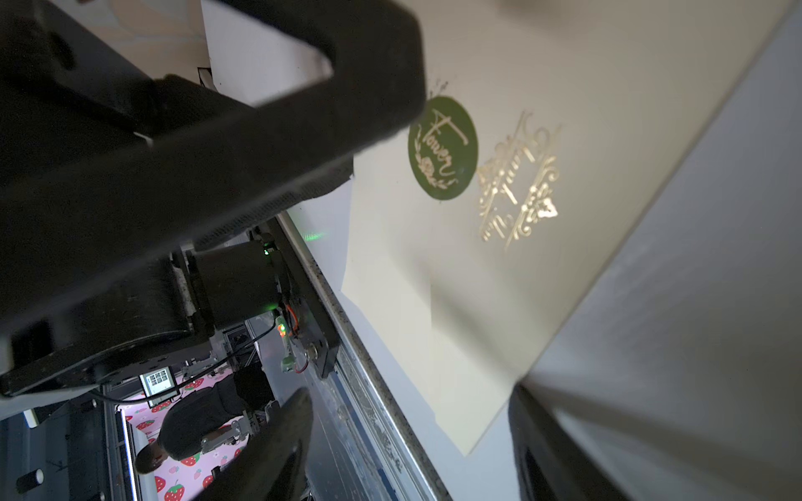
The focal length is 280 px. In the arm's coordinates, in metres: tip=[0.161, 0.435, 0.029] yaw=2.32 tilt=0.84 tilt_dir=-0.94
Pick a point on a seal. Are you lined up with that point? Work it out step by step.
Seal: at (443, 148)
Going straight down, the gripper lands at: (462, 361)
Error right in the picture ≈ -0.013 m
Error up in the picture ≈ 0.077 m
Picture right, in the arm's axes = (cos(yaw), sin(yaw)) = (cos(2.32), sin(2.32)) = (-0.681, 0.732)
Picture up, in the arm's axes = (-sin(yaw), cos(yaw)) = (-0.732, -0.681)
Move = error right · picture right + error up · picture up = -0.013 · (-0.681, 0.732) + 0.077 · (-0.732, -0.681) = (-0.048, -0.062) m
Goal = tip + move = (0.161, 0.435) + (-0.048, -0.062) = (0.113, 0.373) m
Length of the move = √((-0.048)² + (-0.062)²) = 0.078 m
Lined up (within 0.02 m)? 0.078 ≥ 0.02, so no
